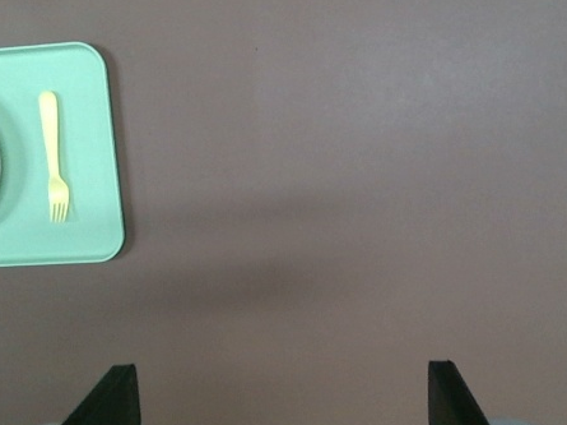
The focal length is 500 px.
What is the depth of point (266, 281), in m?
0.603
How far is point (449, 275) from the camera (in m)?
0.585
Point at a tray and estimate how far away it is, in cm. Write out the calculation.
Location: (3, 81)
Edge pixels: (5, 49), (15, 264)
Size in pixels = √((15 − 5)² + (264 − 49)²) = 215 px
Real size ≈ 26.6 cm
Depth = focal length × real size / size in pixels = 500 × 26.6 / 215 = 61.9 cm
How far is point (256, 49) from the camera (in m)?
0.571
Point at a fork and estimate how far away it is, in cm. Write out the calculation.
Location: (49, 105)
Edge pixels: (48, 91), (61, 221)
Size in pixels = √((61 − 48)² + (221 − 91)²) = 131 px
Real size ≈ 16.0 cm
Depth = focal length × real size / size in pixels = 500 × 16.0 / 131 = 61.1 cm
